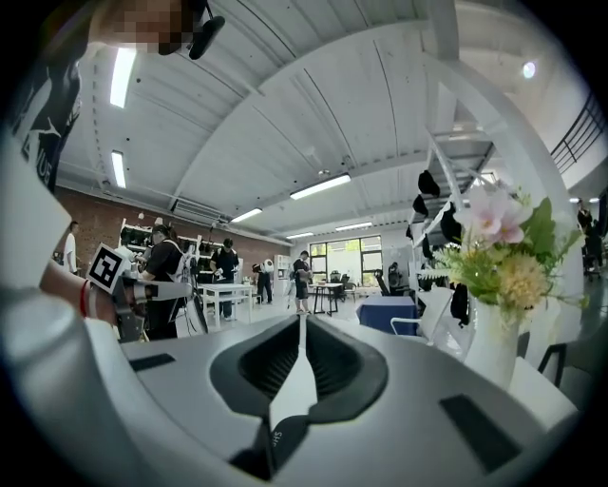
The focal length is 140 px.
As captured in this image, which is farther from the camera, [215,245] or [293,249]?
[293,249]

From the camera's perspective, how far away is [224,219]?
4277mm

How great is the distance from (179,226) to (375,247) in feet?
21.52

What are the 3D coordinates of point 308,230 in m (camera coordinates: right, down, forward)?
(0.058, -0.500, 5.147)

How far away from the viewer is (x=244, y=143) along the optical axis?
74.05 inches

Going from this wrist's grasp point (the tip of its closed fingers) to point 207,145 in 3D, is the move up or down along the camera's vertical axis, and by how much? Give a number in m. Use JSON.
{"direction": "up", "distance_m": 1.464}

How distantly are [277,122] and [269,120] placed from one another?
119 mm

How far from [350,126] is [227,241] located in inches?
120.78

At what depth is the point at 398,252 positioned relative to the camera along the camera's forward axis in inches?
185.94

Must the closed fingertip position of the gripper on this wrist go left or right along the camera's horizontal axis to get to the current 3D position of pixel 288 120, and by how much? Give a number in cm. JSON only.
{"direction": "left", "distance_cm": 24.0}

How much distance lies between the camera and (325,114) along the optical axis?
148.1 cm

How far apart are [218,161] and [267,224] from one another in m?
3.26

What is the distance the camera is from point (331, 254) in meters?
5.09

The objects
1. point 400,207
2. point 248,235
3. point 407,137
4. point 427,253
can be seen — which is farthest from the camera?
point 248,235

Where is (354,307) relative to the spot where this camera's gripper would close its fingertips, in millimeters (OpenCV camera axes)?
(1465, 1863, 3908)

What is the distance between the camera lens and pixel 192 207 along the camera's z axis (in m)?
3.34

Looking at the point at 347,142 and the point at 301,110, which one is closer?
the point at 301,110

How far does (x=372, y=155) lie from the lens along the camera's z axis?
7.063ft

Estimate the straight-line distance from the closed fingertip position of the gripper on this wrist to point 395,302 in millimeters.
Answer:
1926

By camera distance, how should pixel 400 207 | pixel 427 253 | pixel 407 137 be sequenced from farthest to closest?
1. pixel 400 207
2. pixel 407 137
3. pixel 427 253

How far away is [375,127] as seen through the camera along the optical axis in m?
1.60

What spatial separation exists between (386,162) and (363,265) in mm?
3503

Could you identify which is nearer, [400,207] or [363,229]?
[400,207]

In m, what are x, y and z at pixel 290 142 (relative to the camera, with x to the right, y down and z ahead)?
(-0.256, -1.588, 1.940)

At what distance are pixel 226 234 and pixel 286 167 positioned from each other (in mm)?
3350

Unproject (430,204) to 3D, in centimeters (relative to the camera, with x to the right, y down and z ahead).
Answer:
(133.5, -42.5, 122.7)

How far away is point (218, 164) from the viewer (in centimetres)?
224.5
